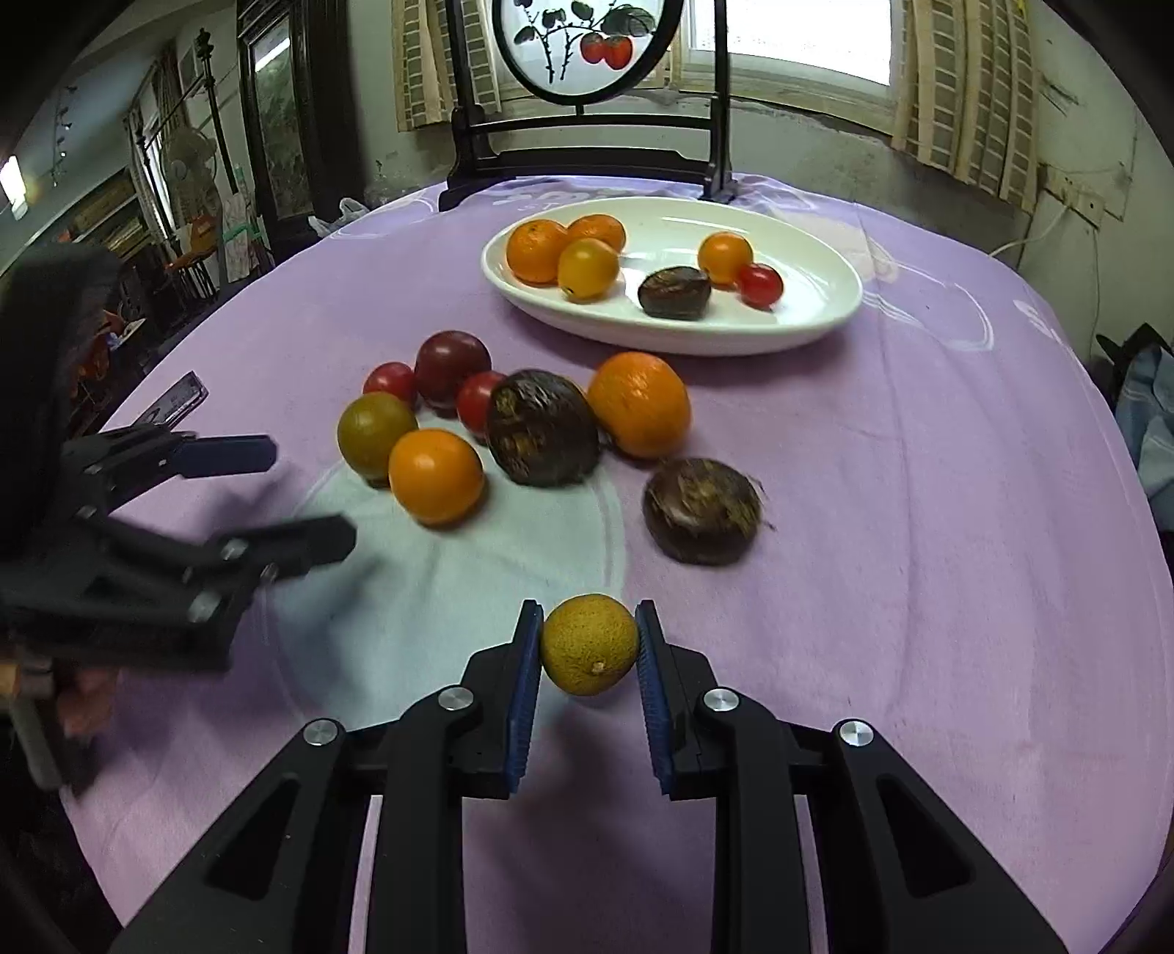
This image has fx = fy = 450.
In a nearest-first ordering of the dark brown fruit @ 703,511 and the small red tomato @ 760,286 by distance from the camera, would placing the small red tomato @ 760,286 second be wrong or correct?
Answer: Correct.
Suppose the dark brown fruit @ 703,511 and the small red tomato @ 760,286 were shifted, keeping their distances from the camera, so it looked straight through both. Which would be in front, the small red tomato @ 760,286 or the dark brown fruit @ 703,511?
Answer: The dark brown fruit.
